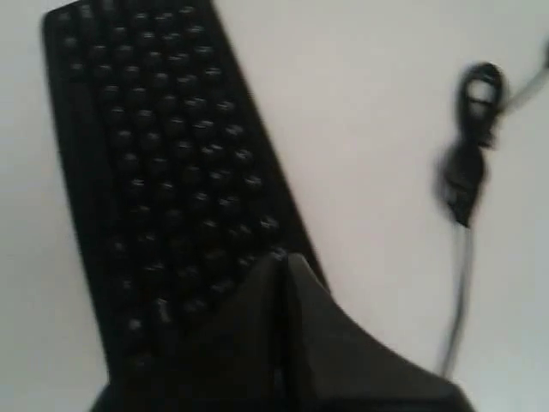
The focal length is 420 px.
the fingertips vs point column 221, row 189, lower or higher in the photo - lower
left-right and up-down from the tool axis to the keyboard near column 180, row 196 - left: 5.9 cm, down: 2.5 cm
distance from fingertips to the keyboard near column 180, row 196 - 16.5 cm
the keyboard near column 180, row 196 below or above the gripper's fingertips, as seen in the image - above
